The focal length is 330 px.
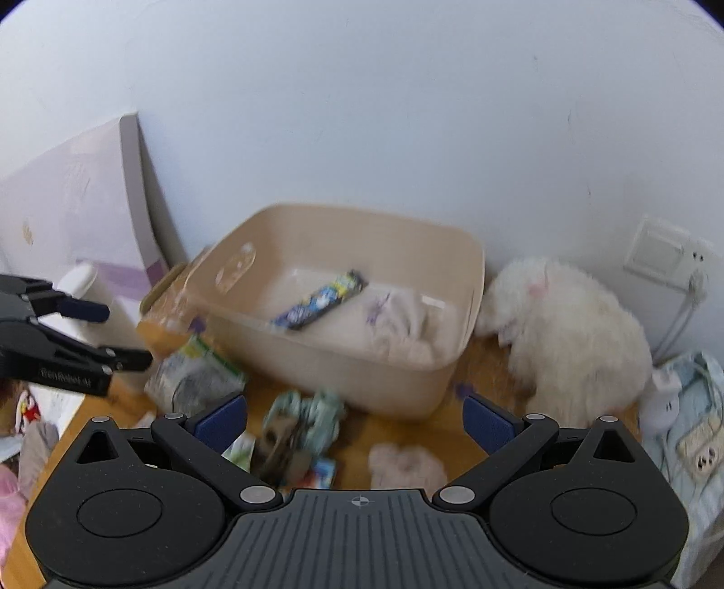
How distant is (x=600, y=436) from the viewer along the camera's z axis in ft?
0.212

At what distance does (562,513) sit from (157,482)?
0.077 metres

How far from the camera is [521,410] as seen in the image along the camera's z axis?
29.6cm

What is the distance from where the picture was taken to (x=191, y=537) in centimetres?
4.1

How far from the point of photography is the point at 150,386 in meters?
0.291

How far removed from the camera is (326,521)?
0.049m

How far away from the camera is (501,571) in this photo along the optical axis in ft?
0.114

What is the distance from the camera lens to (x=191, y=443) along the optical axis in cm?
7.1

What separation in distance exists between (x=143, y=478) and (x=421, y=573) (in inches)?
2.15

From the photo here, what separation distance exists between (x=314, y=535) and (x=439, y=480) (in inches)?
8.52

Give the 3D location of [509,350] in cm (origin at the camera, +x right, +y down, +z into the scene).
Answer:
(18.6, 4.4, 34.8)

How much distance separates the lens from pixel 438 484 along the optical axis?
0.224 m

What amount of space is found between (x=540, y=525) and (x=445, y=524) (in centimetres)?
1.8

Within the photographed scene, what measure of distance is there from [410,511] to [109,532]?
54 millimetres

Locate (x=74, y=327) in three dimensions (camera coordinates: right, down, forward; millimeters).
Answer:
(-260, 15, 240)

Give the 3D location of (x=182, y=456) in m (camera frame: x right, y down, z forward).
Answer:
(-0.038, 0.033, 0.066)

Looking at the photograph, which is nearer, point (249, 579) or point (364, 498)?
point (249, 579)

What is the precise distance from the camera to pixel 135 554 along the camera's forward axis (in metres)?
0.034
